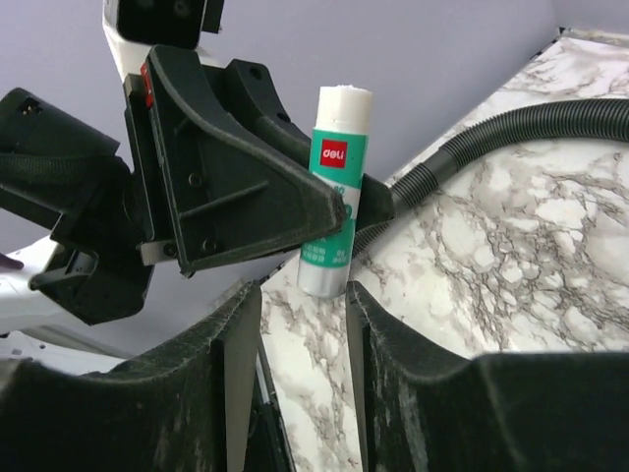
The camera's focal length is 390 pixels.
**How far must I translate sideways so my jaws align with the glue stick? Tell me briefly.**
Close to 14 mm right.

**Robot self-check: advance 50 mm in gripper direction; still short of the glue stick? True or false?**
false

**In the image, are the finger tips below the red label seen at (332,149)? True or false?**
True.

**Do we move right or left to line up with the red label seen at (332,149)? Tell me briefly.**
The red label seen at (332,149)? right.

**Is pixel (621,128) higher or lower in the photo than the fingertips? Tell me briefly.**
In the photo, pixel (621,128) appears higher than the fingertips.

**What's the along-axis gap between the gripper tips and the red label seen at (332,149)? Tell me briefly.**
Estimated 20 mm.

